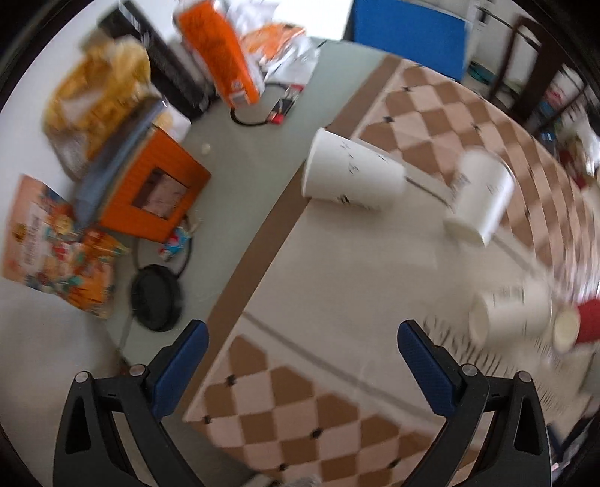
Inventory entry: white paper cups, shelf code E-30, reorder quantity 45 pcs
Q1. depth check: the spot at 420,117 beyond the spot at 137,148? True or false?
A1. true

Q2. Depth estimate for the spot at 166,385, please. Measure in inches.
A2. 2.7 in

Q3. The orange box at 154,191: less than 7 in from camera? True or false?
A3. false

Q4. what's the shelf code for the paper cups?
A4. The shelf code is E-30.

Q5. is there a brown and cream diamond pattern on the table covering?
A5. Yes, there's a diamond pattern in brown and cream on it.

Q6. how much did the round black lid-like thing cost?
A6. Can't tell, the photo doesn't show what it cost.

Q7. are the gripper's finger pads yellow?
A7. No, they're dark blue.

